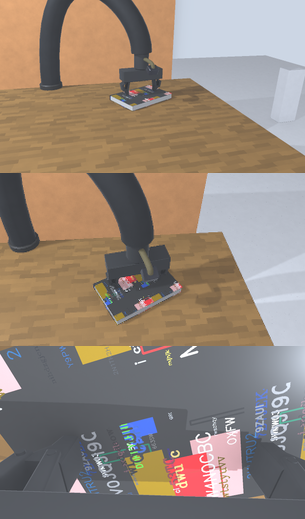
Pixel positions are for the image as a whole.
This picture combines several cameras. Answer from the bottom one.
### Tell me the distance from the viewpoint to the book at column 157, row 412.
0.106 m

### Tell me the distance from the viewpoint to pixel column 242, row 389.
0.100 m

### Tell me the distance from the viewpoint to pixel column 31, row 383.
0.098 m

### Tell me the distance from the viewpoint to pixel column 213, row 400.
0.102 m

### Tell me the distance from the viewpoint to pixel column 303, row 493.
0.074 m

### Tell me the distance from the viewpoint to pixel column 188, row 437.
0.114 m

